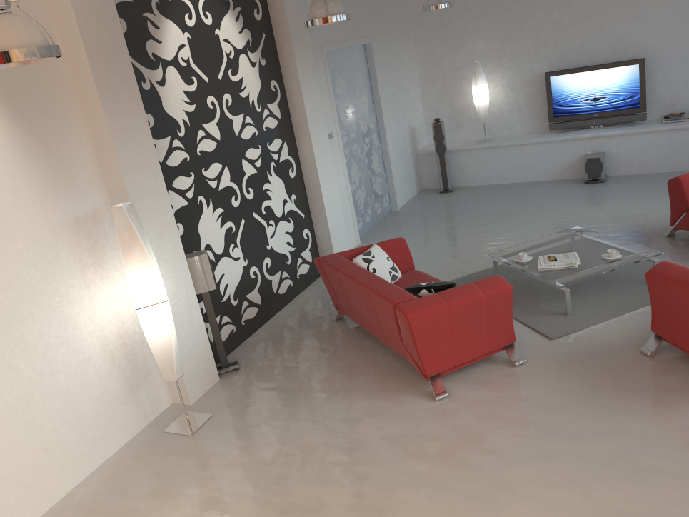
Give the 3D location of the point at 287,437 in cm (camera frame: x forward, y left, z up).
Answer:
(450, 41, -127)

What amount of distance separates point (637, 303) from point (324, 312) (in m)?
2.92

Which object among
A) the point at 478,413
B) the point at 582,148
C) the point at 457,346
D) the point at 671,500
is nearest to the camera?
the point at 671,500

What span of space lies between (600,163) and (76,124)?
23.5 ft

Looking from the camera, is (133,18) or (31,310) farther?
(133,18)

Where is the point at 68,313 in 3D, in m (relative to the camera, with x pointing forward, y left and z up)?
(4.38, 1.91, -0.38)

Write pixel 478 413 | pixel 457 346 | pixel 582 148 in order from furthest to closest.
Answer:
pixel 582 148 → pixel 457 346 → pixel 478 413

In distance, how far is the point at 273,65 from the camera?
671 cm

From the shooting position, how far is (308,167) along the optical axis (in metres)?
7.15

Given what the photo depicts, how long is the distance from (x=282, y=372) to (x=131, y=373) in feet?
4.08

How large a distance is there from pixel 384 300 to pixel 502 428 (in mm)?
1207

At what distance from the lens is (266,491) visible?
3976 mm

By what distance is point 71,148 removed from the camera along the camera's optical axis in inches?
174

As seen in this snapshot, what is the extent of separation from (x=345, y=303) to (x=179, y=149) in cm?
196

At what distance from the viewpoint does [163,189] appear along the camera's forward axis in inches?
194

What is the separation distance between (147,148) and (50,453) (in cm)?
226

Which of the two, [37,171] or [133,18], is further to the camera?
[133,18]

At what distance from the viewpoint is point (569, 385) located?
4.47m

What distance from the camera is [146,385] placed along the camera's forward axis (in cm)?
502

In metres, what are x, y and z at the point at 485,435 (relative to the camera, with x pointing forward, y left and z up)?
(4.11, -0.92, -1.15)

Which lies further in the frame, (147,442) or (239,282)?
(239,282)

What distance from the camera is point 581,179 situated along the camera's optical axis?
9.44m

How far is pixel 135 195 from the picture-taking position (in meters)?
4.67
